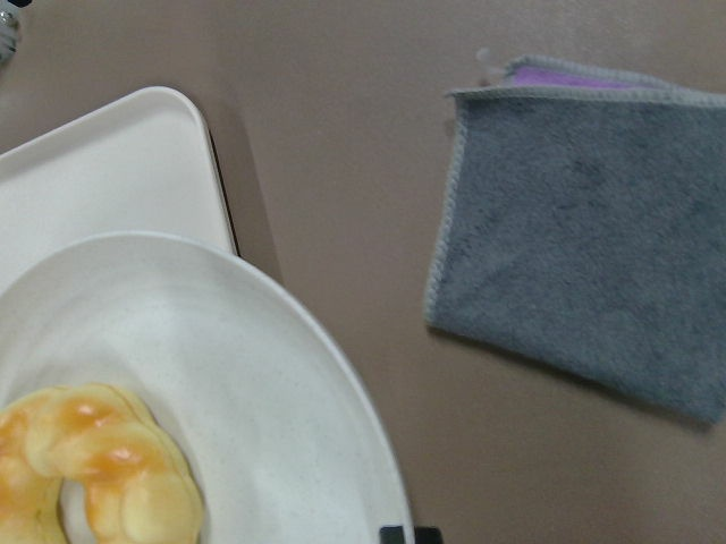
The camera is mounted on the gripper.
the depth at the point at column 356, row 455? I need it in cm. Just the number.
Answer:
17.1
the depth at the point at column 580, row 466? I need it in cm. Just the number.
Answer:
22.4
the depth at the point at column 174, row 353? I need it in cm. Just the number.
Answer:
19.9
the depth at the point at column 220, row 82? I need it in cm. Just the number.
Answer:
29.1
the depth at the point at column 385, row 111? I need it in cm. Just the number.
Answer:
26.1
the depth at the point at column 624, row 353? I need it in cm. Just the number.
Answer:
21.5
